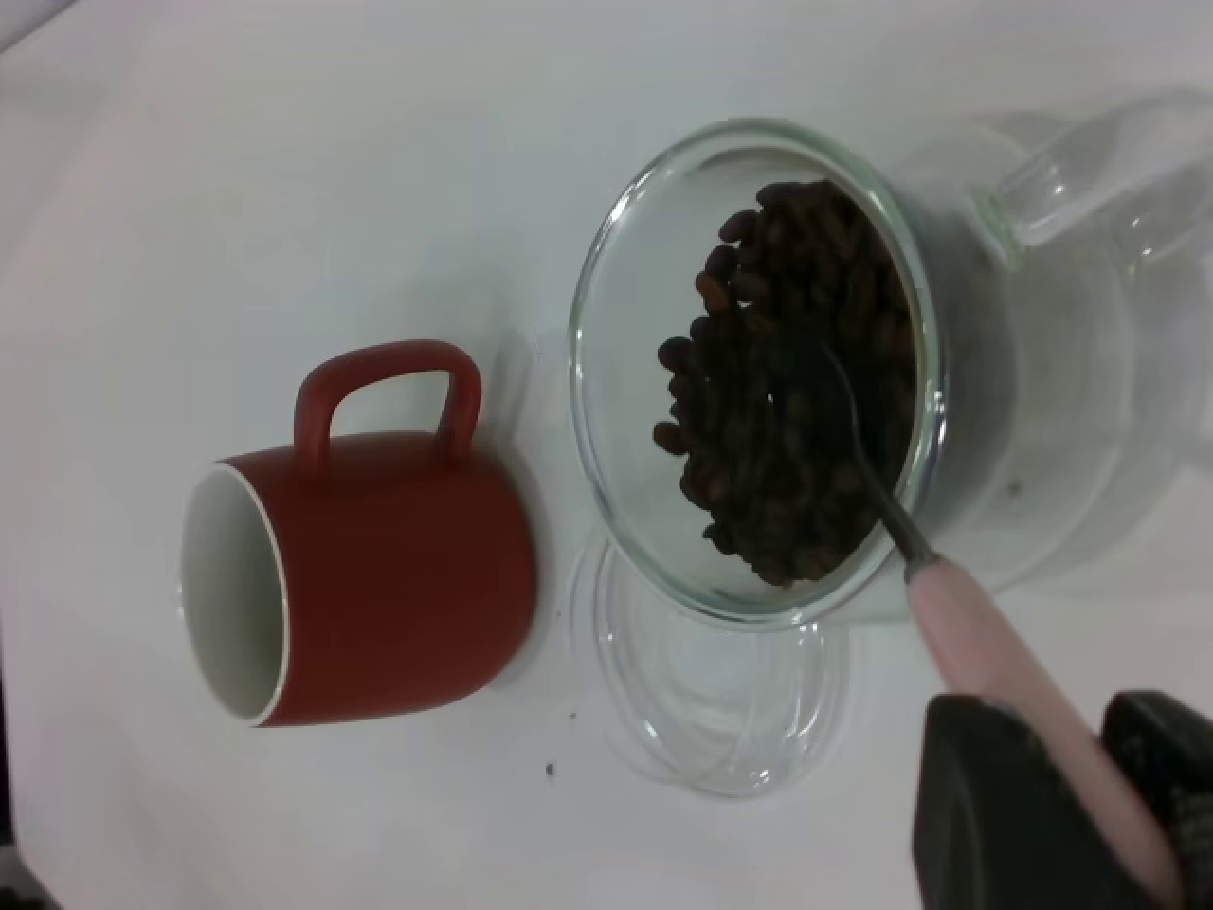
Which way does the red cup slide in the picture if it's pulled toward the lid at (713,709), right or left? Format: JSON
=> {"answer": "right"}
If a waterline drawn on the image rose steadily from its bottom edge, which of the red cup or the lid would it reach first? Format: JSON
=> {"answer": "the lid"}
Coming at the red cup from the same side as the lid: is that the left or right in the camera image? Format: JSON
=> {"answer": "right"}
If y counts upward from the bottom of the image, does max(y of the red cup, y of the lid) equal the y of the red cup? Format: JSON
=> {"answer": "yes"}
